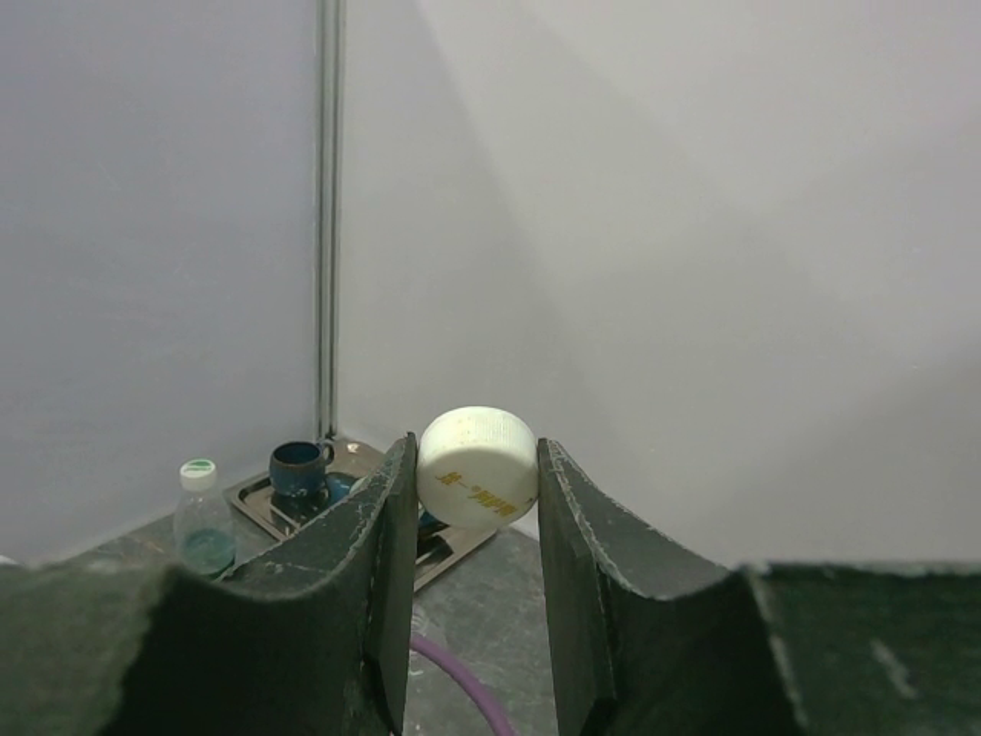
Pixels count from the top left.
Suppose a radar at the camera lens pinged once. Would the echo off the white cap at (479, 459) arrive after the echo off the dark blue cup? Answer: no
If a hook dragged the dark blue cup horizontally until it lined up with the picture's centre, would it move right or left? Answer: right
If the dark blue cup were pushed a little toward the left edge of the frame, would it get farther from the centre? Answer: yes
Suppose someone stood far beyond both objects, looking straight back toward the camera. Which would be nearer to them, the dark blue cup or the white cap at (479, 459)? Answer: the dark blue cup
